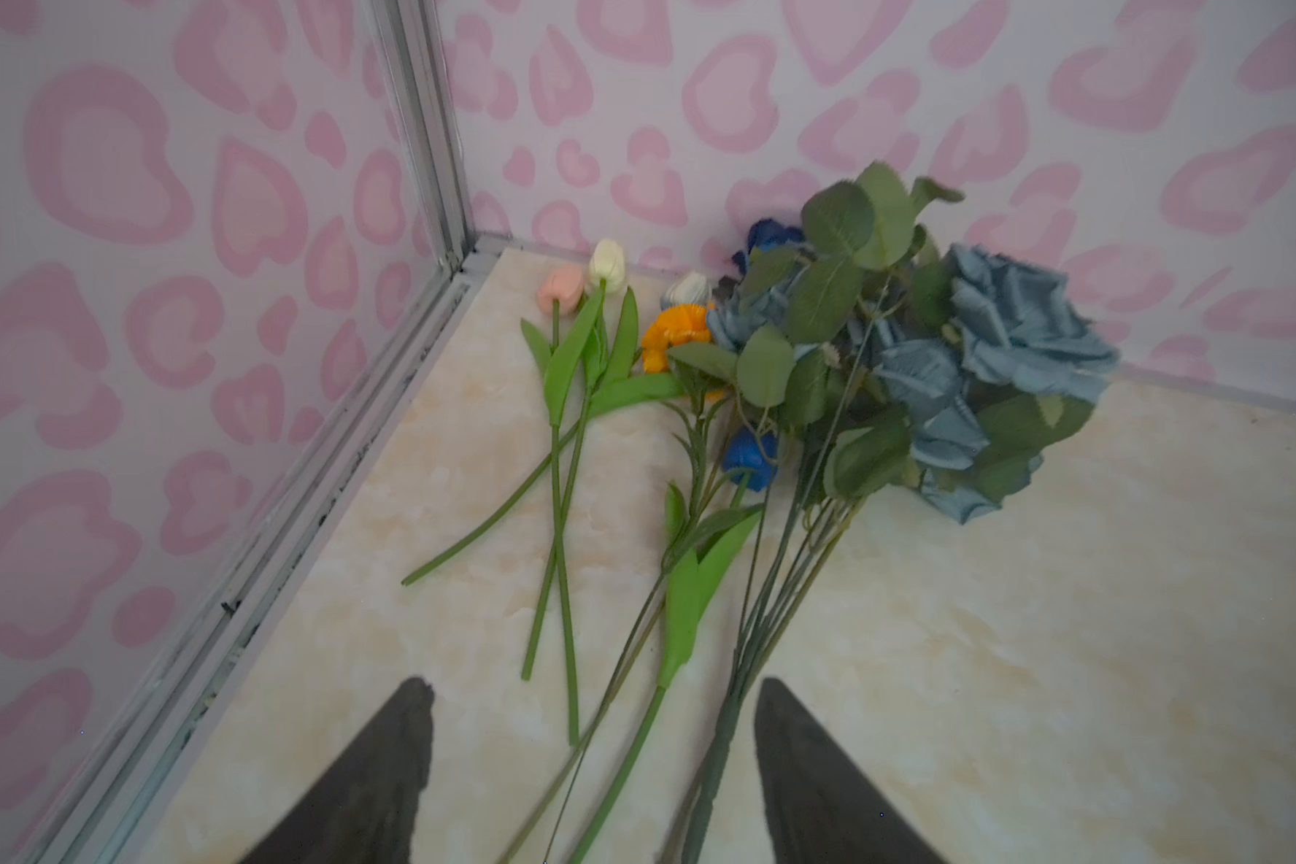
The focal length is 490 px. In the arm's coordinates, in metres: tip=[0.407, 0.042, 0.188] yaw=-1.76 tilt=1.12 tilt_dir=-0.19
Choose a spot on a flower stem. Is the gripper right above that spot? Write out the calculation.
Flower stem: pixel (652, 710)
Going straight down, the gripper lands at: (576, 779)
Gap right in the image ≈ 0.038 m
Gap up in the image ≈ 0.026 m
Image right, in the arm's axes = (cos(yaw), sin(yaw)) = (cos(-1.76), sin(-1.76)) = (-0.188, -0.982)
Image up, in the arm's axes = (-sin(yaw), cos(yaw)) = (0.982, -0.188)
Move = gap right · image right + gap up · image up = 0.038 · (-0.188, -0.982) + 0.026 · (0.982, -0.188) = (0.018, -0.042) m
New position = tip + move = (0.407, 0.042) + (0.018, -0.042) = (0.425, 0.000) m
Distance to move = √(0.018² + (-0.042)²) = 0.046 m
Lined up (within 0.02 m)? 0.046 ≥ 0.02, so no
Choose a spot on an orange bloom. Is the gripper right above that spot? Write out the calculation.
Orange bloom: pixel (681, 327)
Going straight down, the gripper lands at: (576, 779)
Gap right in the image ≈ 0.070 m
Gap up in the image ≈ 0.238 m
Image right, in the arm's axes = (cos(yaw), sin(yaw)) = (cos(-1.76), sin(-1.76)) = (-0.188, -0.982)
Image up, in the arm's axes = (-sin(yaw), cos(yaw)) = (0.982, -0.188)
Move = gap right · image right + gap up · image up = 0.070 · (-0.188, -0.982) + 0.238 · (0.982, -0.188) = (0.221, -0.113) m
New position = tip + move = (0.407, 0.042) + (0.221, -0.113) = (0.628, -0.071) m
Distance to move = √(0.221² + (-0.113)²) = 0.248 m
Lined up (within 0.02 m)? 0.248 ≥ 0.02, so no
